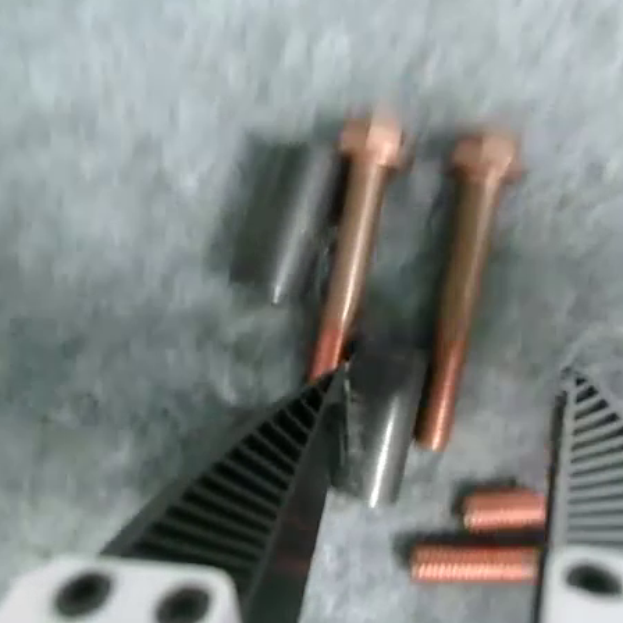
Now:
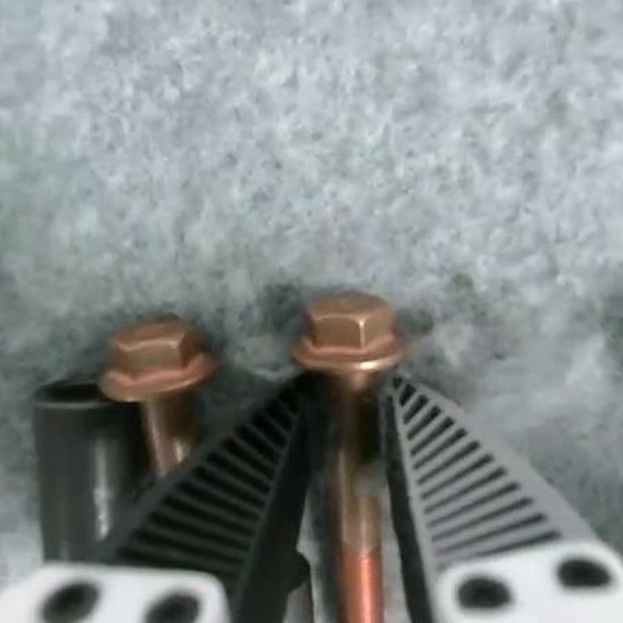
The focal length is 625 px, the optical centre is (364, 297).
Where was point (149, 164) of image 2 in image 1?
[367, 35]
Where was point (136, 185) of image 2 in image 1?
[354, 46]
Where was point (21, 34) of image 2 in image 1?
out of view
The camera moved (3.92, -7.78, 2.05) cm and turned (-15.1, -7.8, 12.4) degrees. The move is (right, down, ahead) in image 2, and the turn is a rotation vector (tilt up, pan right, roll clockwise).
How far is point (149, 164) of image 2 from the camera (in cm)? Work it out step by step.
Same point in image 1: (367, 35)
Lens distortion: small
Without the rotation = (367, 35) rotated by (15.1, 7.8, -12.4) degrees = (374, -192)
Parallax in y = -192 - 164 = -356 px
Pixels from centre = -192 - 297 = -489 px
Depth = (focal length * move down - pixels from centre * move ahead) / parallax = (625 * (-7.78) - (-489) * 2.05) / (-356) = (-4862.5 - (-1002.45)) / (-356) = -3860.05 / (-356) = 10.8 cm
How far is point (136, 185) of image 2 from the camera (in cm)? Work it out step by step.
Same point in image 1: (354, 46)
Lens distortion: small
Without the rotation = (354, 46) rotated by (15.1, 7.8, -12.4) degrees = (362, -173)
Parallax in y = -173 - 185 = -358 px
Pixels from centre = -173 - 297 = -470 px
Depth = (focal length * move down - pixels from centre * move ahead) / parallax = (625 * (-7.78) - (-470) * 2.05) / (-358) = (-4862.5 - (-963.5)) / (-358) = -3899 / (-358) = 10.9 cm
